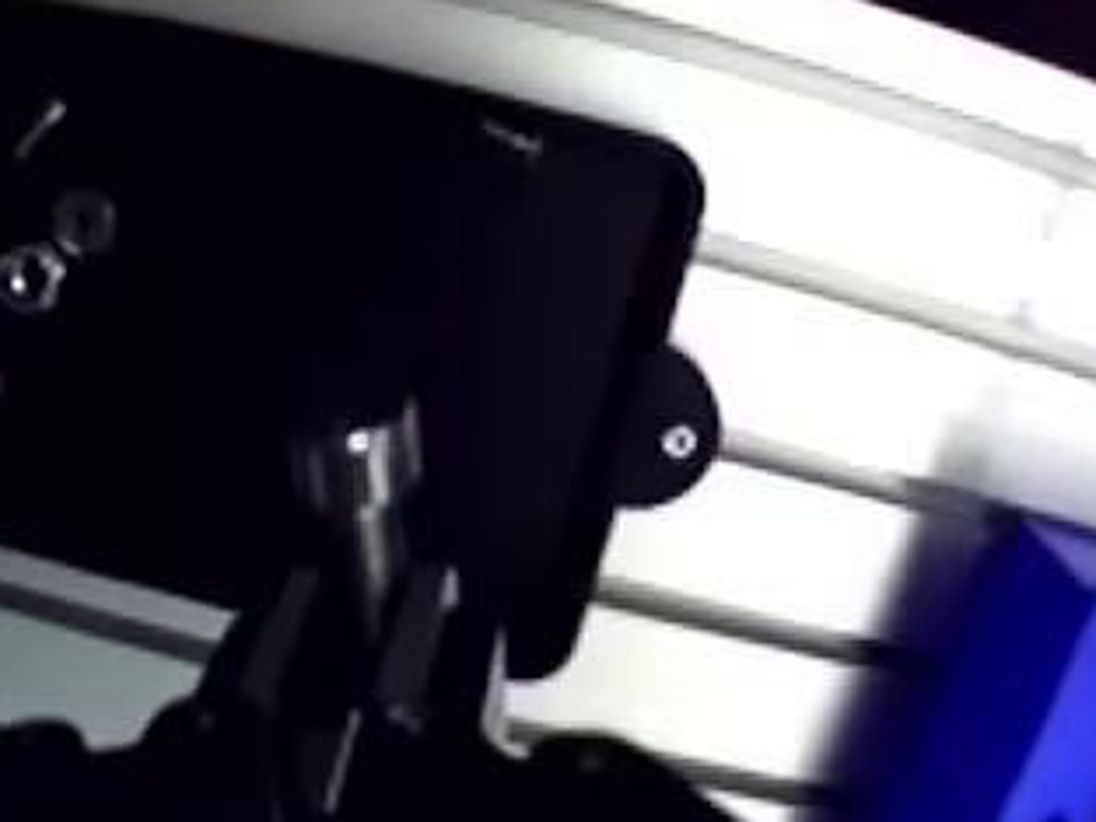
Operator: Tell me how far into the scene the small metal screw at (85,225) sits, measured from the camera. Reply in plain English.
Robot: Roughly 33 cm from the viewpoint.
